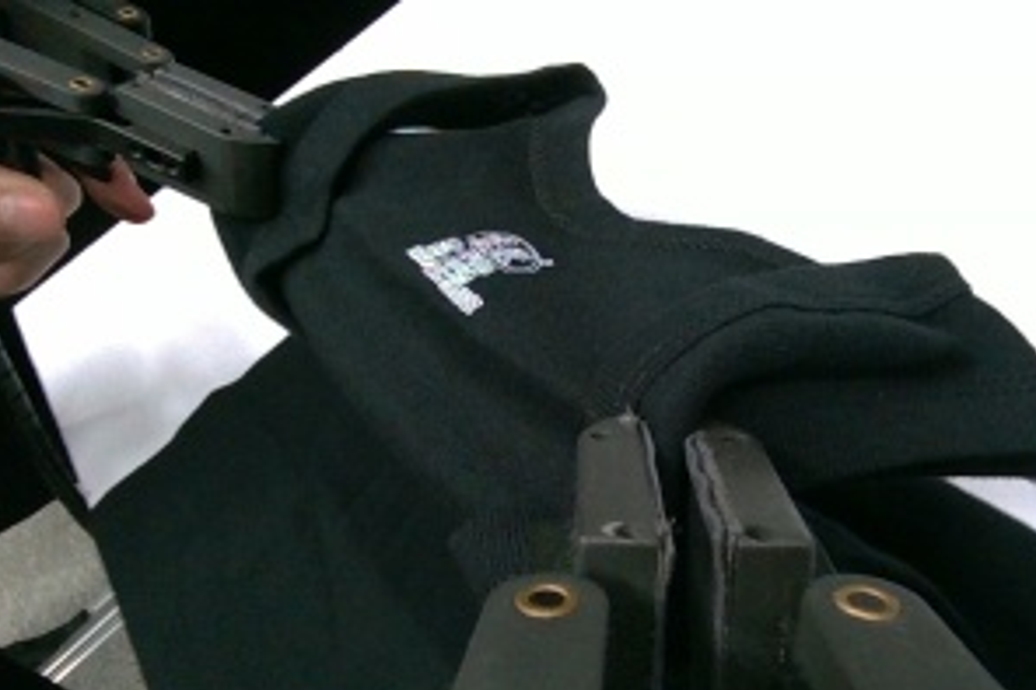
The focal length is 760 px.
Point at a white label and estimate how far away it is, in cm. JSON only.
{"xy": [484, 267], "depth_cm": 16.1}
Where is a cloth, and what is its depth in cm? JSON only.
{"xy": [754, 352], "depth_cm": 10.3}
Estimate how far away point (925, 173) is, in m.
0.246
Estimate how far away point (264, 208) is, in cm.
20.3
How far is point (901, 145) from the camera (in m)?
0.257
